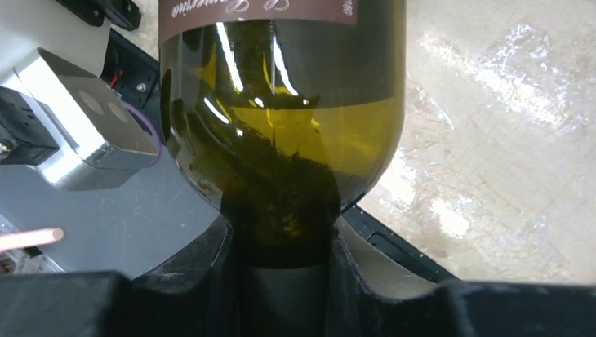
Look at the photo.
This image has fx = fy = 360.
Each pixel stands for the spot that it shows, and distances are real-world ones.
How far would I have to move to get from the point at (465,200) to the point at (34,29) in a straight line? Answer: about 471 millimetres
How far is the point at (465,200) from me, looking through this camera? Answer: about 461 millimetres
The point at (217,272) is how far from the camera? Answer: about 81 millimetres
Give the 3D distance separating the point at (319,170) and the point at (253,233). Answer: about 29 millimetres
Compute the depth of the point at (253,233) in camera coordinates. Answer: about 107 millimetres
